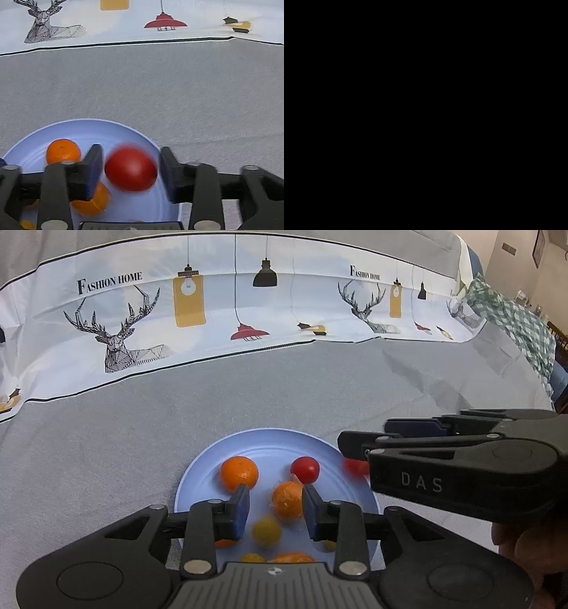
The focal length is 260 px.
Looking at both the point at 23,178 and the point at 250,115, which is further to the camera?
the point at 250,115

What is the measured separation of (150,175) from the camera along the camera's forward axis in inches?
5.29

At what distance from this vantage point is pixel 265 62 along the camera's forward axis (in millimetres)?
404

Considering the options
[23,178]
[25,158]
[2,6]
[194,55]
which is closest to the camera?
[23,178]

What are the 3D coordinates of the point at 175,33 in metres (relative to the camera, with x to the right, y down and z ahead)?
(0.062, -0.149, 0.462)

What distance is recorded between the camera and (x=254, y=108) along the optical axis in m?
0.342

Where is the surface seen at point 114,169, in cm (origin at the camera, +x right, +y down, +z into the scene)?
(-1.4, 2.9, 13.4)

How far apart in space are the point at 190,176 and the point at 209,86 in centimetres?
28.8

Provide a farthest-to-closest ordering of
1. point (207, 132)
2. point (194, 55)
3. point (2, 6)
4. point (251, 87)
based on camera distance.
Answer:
point (2, 6) → point (194, 55) → point (251, 87) → point (207, 132)

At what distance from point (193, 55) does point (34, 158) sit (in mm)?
292

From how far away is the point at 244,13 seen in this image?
0.511m

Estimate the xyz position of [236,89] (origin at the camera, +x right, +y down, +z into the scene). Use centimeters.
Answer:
(13.8, -3.5, 36.5)

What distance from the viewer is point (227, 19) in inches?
19.48

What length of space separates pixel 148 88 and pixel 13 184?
0.306 m

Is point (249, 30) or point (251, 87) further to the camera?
point (249, 30)

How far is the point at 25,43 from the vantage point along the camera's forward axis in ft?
1.508

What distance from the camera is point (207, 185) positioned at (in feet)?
0.274

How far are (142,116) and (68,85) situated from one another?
0.413 ft

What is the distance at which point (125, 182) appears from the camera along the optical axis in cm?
13.3

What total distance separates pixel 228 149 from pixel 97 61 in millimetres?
248

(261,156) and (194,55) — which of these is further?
(194,55)

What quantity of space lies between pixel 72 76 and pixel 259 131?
0.933ft

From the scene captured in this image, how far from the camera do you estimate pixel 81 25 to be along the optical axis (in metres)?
0.490
